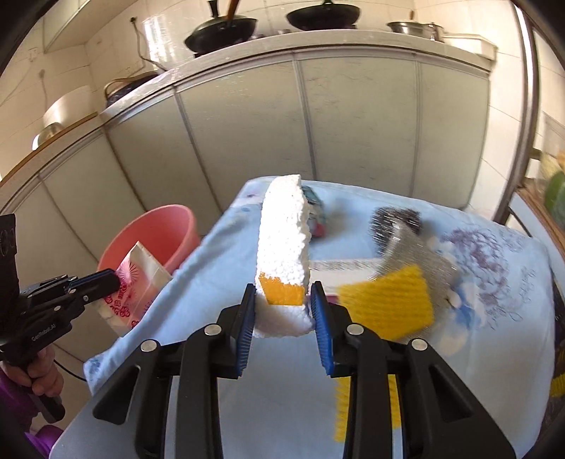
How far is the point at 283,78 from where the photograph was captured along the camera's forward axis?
0.532 metres

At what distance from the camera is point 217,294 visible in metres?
0.238

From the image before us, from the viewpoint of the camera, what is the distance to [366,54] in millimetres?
452

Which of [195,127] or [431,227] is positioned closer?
[431,227]

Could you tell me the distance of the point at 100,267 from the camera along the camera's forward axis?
0.295 metres

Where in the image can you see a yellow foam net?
(388,300)

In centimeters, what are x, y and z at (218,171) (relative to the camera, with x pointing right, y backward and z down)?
(-23.9, -75.8, -22.8)

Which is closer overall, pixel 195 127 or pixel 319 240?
pixel 319 240

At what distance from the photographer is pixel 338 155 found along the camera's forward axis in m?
0.702

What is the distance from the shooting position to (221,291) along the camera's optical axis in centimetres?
24.0

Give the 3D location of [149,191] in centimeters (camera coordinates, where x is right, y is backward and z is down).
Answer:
(-59.0, -81.3, -18.2)

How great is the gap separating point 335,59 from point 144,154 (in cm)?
76.4

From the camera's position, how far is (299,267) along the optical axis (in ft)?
0.360

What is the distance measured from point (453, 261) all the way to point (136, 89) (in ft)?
3.077

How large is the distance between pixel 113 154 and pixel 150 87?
349 mm

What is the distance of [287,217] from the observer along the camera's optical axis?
118 millimetres

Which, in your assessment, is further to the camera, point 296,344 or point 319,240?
point 319,240

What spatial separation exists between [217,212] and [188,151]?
289mm
